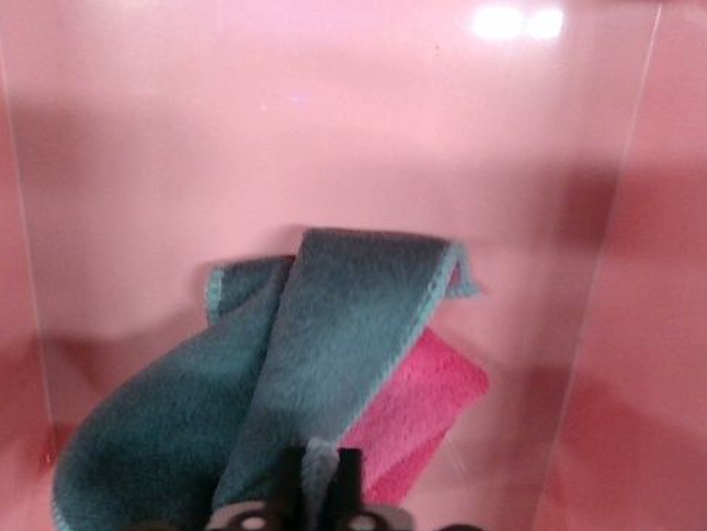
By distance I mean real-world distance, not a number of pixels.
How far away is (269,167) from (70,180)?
0.070 meters

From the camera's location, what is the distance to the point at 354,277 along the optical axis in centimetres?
17.8

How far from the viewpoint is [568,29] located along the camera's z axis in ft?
0.630

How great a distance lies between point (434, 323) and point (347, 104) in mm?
92

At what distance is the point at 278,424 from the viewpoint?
0.157 metres

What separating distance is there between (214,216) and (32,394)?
101mm

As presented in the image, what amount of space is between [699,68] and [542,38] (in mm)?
50

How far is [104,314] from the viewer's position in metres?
0.215

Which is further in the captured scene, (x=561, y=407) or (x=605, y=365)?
(x=561, y=407)

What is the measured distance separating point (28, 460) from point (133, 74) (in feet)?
0.499

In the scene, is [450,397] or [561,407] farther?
[561,407]

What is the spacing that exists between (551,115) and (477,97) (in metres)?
0.028

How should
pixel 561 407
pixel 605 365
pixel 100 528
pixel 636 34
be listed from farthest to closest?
pixel 561 407
pixel 605 365
pixel 636 34
pixel 100 528

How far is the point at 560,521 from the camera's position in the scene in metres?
0.244

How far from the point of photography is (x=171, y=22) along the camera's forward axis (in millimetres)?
183

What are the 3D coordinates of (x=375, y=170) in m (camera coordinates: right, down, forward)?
(0.008, -0.035, 0.204)

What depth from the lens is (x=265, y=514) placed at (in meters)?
0.122

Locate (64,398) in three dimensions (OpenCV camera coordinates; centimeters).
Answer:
(-11.7, 5.4, 22.6)

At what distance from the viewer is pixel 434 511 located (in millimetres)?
260

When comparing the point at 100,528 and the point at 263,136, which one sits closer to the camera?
the point at 100,528

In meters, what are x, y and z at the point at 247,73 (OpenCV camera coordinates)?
(-0.035, -0.065, 0.190)

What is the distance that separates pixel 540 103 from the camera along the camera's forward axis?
0.657 ft

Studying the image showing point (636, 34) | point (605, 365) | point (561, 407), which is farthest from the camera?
point (561, 407)
